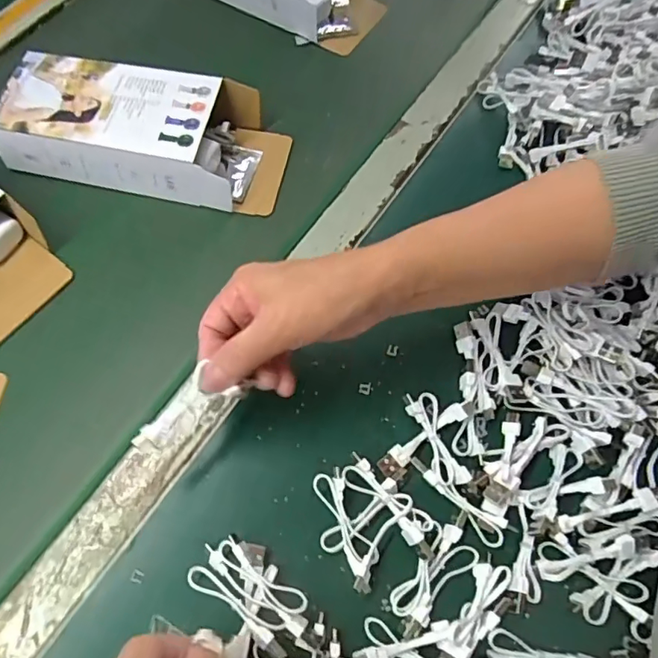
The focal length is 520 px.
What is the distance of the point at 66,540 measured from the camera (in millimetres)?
329

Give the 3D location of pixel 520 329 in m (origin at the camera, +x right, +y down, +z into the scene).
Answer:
(0.143, 0.001, 0.415)

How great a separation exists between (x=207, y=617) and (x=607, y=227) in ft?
1.10

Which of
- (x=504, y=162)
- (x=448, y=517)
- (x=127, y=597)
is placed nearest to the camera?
(x=127, y=597)

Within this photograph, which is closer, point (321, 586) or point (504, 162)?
point (321, 586)

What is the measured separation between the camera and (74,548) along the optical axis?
32.7 centimetres

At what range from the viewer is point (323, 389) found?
388mm

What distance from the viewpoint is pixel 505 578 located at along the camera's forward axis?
335mm

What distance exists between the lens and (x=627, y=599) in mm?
340

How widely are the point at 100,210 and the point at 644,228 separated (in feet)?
1.36

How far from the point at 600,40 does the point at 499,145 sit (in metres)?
0.14

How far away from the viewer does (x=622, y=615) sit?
1.113 ft

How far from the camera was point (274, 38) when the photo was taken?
0.58 m

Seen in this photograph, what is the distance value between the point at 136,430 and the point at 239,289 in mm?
148

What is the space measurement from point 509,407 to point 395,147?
25.7cm

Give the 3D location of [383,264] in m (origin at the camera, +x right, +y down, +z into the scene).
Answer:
(0.028, -0.035, 0.295)

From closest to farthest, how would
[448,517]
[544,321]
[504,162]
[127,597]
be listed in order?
[127,597] → [448,517] → [544,321] → [504,162]

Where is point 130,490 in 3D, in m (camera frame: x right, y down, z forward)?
(-0.141, 0.115, 0.348)

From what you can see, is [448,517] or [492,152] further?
[492,152]

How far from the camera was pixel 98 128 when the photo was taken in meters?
0.42

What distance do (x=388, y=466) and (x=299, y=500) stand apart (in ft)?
0.22

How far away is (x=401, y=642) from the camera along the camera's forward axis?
1.025 feet
